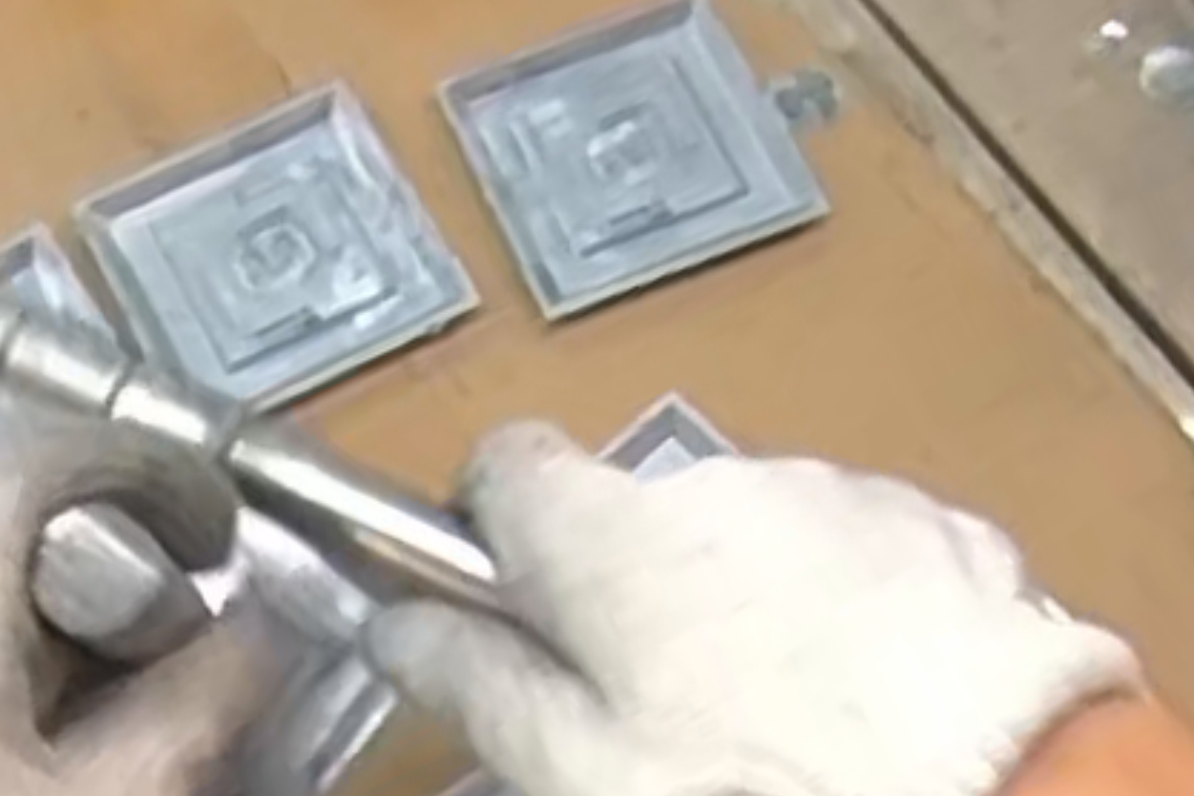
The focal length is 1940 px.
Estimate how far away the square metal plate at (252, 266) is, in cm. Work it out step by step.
Endpoints: (129, 332), (416, 191)
Physical span ≈ 9.4 cm
Span in pixels = √((416 − 129)² + (332 − 191)²) = 320 px
Distance from the camera = focal length × physical span ÷ span in pixels = 1940 × 9.4 ÷ 320 = 57.0 cm
